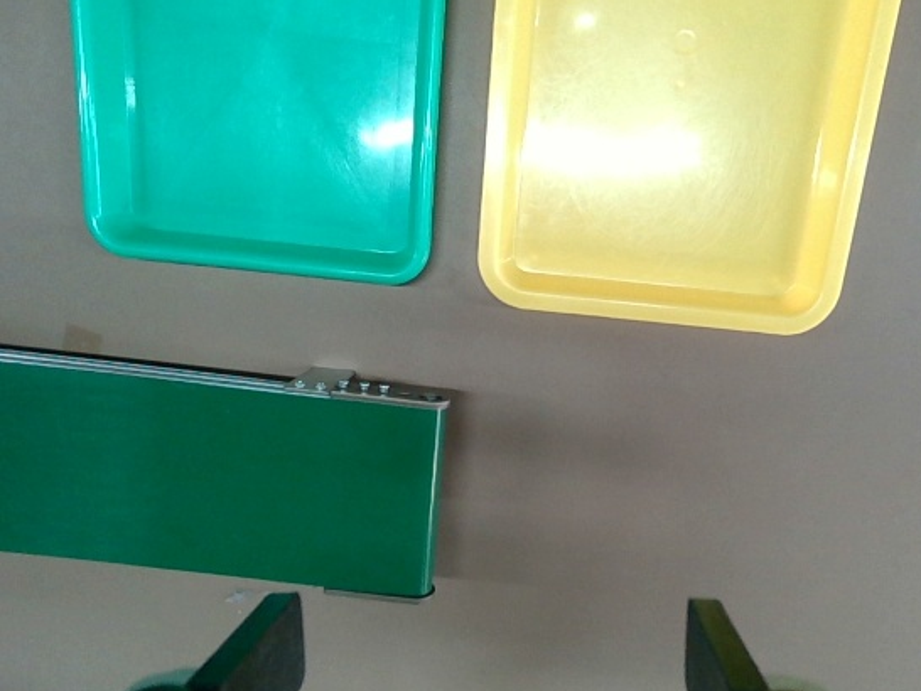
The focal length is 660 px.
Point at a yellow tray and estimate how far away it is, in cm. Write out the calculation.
Position in the image: (684, 113)
Edges: (487, 126), (868, 153)
Apparent span = √((868 - 487)² + (153 - 126)²) = 382 px
Physical span ≈ 26.5 cm
Distance = focal length · physical span / apparent span = 660 · 26.5 / 382 = 45.8 cm
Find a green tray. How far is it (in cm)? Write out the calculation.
Position in the image: (260, 103)
Edges: (81, 127), (436, 127)
Apparent span = 436 - 81 = 355 px
Physical span ≈ 25.1 cm
Distance = focal length · physical span / apparent span = 660 · 25.1 / 355 = 46.7 cm
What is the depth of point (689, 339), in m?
0.51
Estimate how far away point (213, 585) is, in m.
0.58
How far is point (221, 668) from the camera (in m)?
0.12
